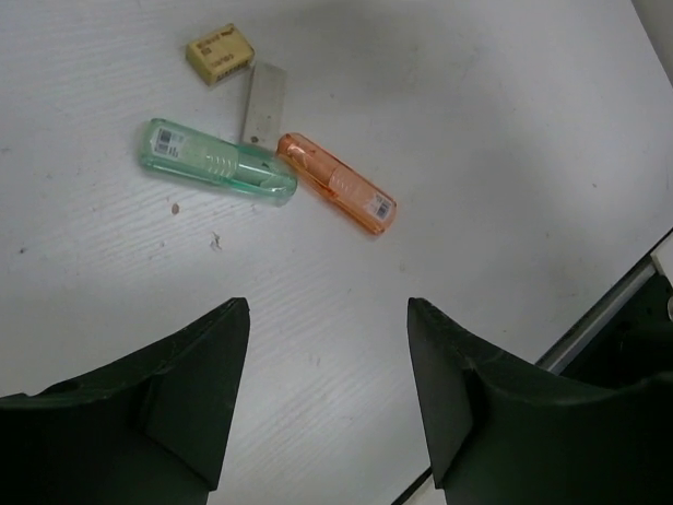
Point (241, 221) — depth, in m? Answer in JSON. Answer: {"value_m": 0.243}
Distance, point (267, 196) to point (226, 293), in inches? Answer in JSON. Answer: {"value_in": 2.4}
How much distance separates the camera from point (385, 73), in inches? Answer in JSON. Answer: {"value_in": 12.2}
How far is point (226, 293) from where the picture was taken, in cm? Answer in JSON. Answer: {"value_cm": 23.1}
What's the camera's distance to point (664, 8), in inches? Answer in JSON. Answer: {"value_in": 18.7}
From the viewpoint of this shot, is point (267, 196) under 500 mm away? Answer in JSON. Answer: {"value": true}
